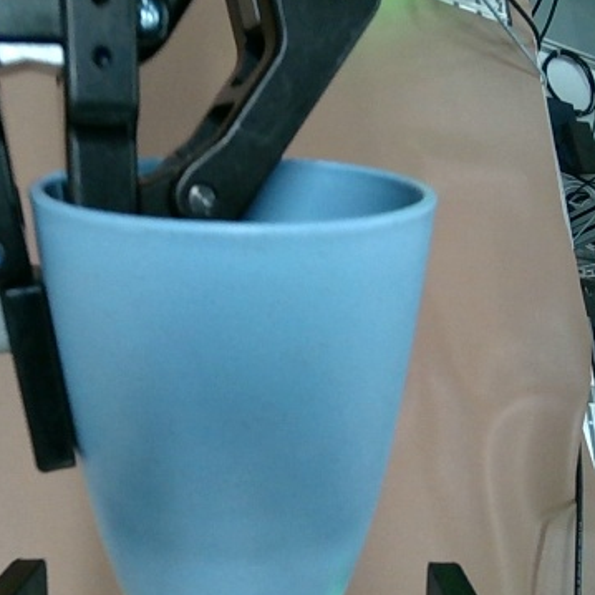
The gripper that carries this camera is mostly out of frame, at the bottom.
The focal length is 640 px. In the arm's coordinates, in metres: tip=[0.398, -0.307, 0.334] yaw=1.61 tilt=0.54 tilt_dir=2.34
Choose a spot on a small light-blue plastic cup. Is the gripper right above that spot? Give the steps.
Small light-blue plastic cup: pixel (236, 352)
Where the gripper would land: (240, 573)
Error right in the picture: about -0.024 m
Error up in the picture: about 0.042 m
Picture right, in the arm's axes = (cos(yaw), sin(yaw)) = (cos(1.61), sin(1.61)) = (-0.039, 0.999)
Picture up, in the arm's axes = (-sin(yaw), cos(yaw)) = (-0.999, -0.039)
Move = error right * picture right + error up * picture up = -0.024 * (-0.039, 0.999) + 0.042 * (-0.999, -0.039) = (-0.041, -0.026) m
Target = tip + move = (0.398, -0.307) + (-0.041, -0.026) = (0.357, -0.333) m
Length of the move = sqrt((-0.041)^2 + (-0.026)^2) = 0.049 m
Lined up (within 0.02 m)? 0.049 >= 0.02, so no
